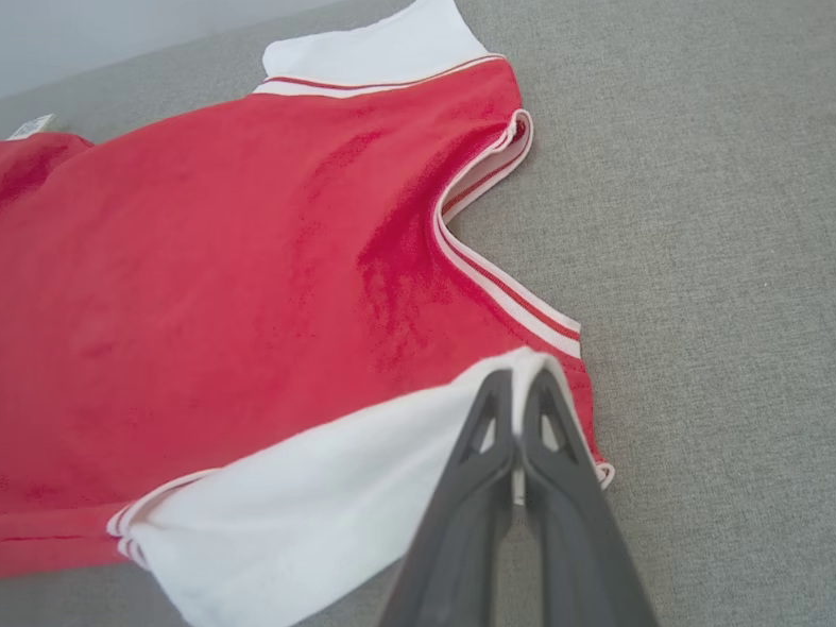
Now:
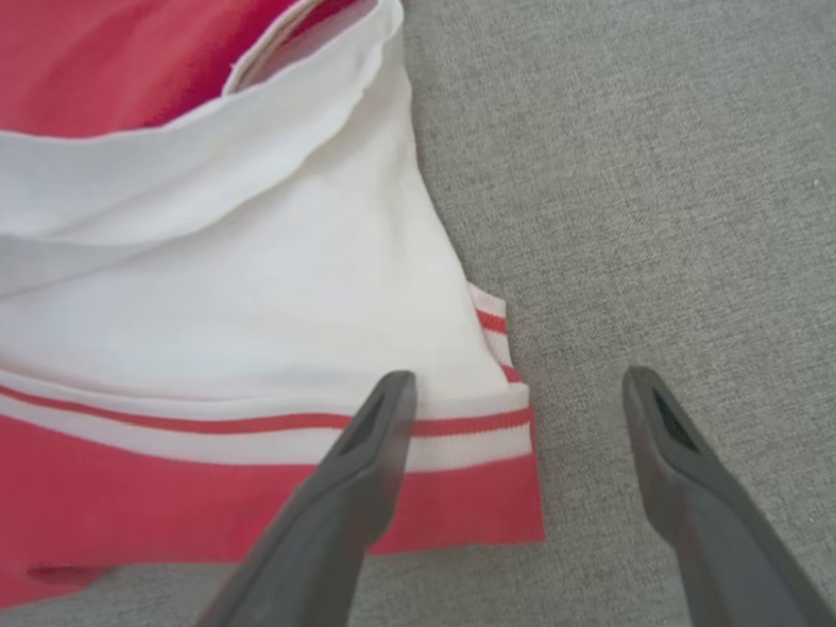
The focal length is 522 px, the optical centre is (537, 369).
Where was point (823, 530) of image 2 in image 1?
[745, 481]
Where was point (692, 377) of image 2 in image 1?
[678, 386]
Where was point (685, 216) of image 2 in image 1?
[686, 295]
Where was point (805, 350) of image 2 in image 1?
[746, 378]
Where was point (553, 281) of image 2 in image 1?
[604, 323]
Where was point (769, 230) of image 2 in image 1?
[734, 308]
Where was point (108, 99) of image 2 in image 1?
[352, 187]
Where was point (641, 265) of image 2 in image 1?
[656, 320]
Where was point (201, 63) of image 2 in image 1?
[414, 176]
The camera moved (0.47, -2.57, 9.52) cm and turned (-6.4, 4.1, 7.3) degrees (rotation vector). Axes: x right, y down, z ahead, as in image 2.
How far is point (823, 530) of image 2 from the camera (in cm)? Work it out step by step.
In image 1: (745, 481)
Lens distortion: small
With the camera's turn undone = (745, 481) rotated by (6.4, -4.1, -7.3) degrees = (709, 396)
Disparity in y = 396 - 530 = -134 px
Pixels from centre = 396 - 369 = 27 px
Depth = (focal length × move down - pixels from centre × move ahead) / disparity = (522 × (-2.57) - 27 × 9.52) / (-134) = (-1341.54 - 257.04) / (-134) = -1598.58 / (-134) = 11.9 cm
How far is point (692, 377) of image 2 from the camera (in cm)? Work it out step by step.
In image 1: (678, 386)
Lens distortion: small
With the camera's turn undone = (678, 386) rotated by (6.4, -4.1, -7.3) degrees = (637, 312)
Disparity in y = 312 - 377 = -65 px
Pixels from centre = 312 - 369 = -57 px
Depth = (focal length × move down - pixels from centre × move ahead) / disparity = (522 × (-2.57) - (-57) × 9.52) / (-65) = (-1341.54 - (-542.64)) / (-65) = -798.9 / (-65) = 12.3 cm
